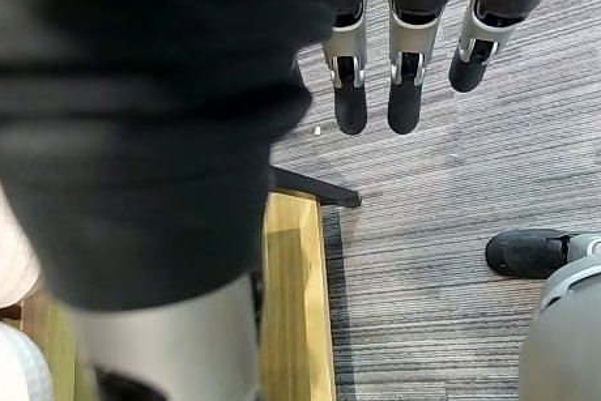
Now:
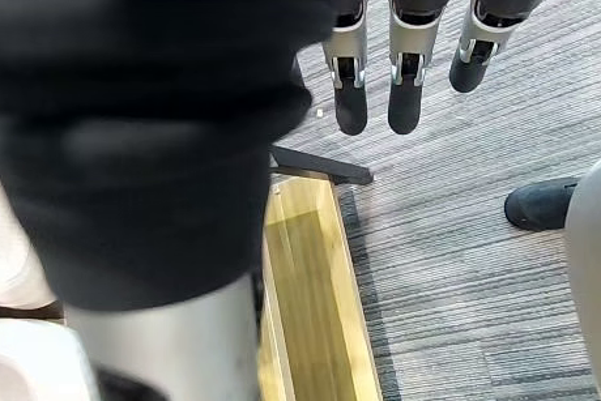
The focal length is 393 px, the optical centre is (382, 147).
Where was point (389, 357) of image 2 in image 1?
[353, 385]
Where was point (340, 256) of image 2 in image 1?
[316, 277]
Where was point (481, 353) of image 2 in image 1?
[444, 394]
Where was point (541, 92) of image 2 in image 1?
[535, 141]
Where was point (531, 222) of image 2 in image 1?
[509, 269]
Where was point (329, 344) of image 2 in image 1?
[293, 365]
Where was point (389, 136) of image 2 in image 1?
[383, 163]
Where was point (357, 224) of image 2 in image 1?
[339, 245]
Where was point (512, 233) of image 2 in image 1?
[490, 276]
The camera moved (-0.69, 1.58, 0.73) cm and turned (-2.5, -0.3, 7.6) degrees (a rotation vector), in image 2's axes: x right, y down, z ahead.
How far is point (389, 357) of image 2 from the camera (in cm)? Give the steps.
In image 1: (353, 385)
Lens distortion: small
With the camera's turn undone = (353, 385) rotated by (2.5, 0.3, -7.6) degrees = (386, 364)
Parallax in y = 364 - 357 = 7 px, too small to triangulate
Depth: about 59.5 cm
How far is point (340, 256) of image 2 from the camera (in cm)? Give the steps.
In image 1: (316, 277)
Lens distortion: small
With the camera's turn undone = (316, 277) rotated by (2.5, 0.3, -7.6) degrees = (335, 265)
Parallax in y = 265 - 256 = 9 px, too small to triangulate
Depth: about 54.0 cm
